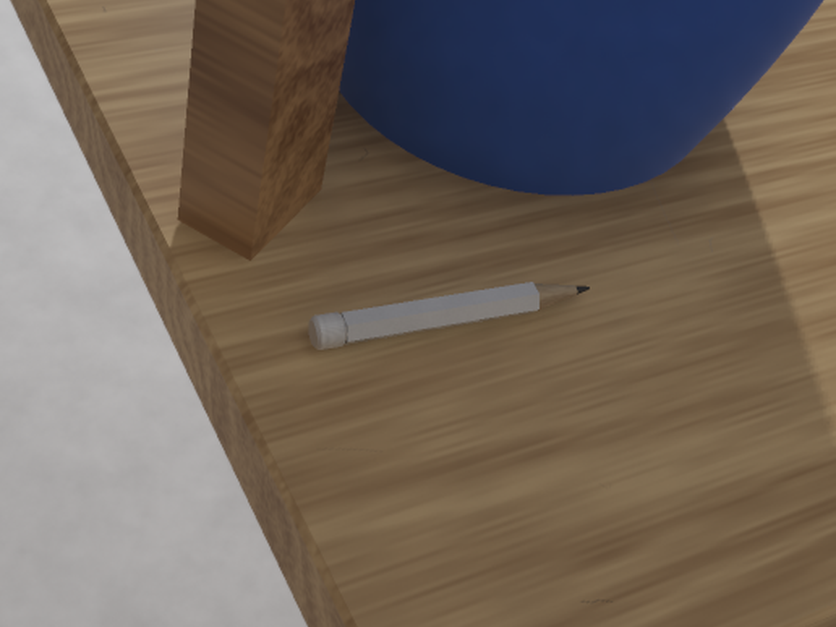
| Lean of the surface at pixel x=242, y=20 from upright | 0° |
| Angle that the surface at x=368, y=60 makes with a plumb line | 15° |
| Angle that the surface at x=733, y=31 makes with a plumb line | 10° |
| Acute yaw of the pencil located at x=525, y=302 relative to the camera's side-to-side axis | 20° |
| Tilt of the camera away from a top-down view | 42° |
